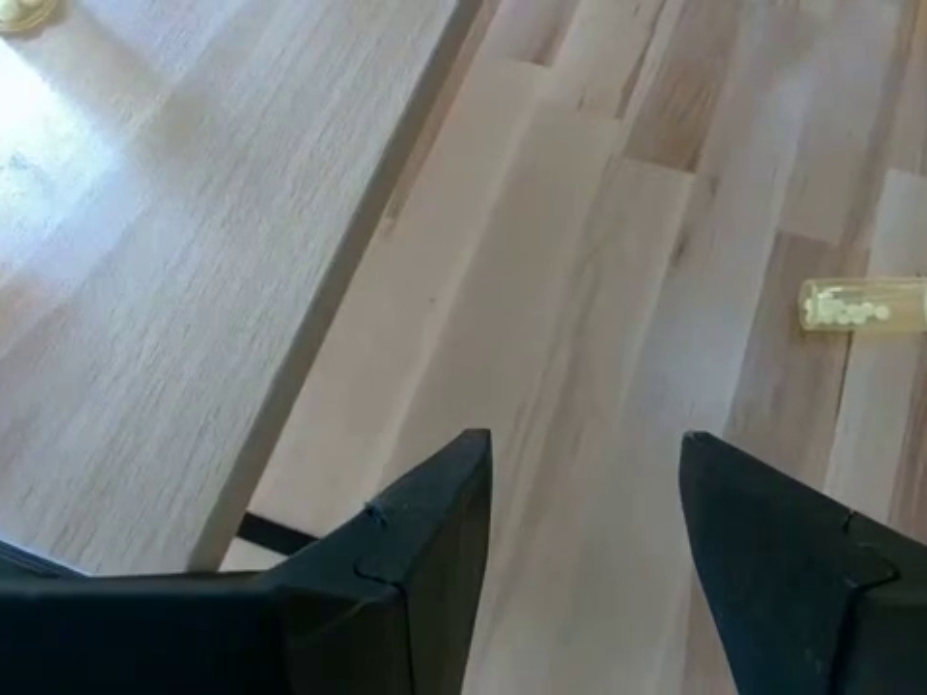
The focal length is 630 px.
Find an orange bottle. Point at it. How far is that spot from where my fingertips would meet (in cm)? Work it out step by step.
Where the fingertips would meet: pixel (599, 462), depth: about 11.0 cm
Orange bottle: pixel (883, 305), depth: about 28.0 cm
Ahead = object depth - fingertip depth = 28.0 - 11.0 = 17.0 cm
Right of the fingertips: about 14.4 cm
Down from the fingertips: about -4.0 cm
Straight-line distance = sqrt(ahead^2 + right^2 + down^2) = sqrt(17.0^2 + 14.4^2 + (-4.0)^2) = 22.6 cm
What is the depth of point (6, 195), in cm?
15.9
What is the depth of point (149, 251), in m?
0.151
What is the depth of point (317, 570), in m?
0.060
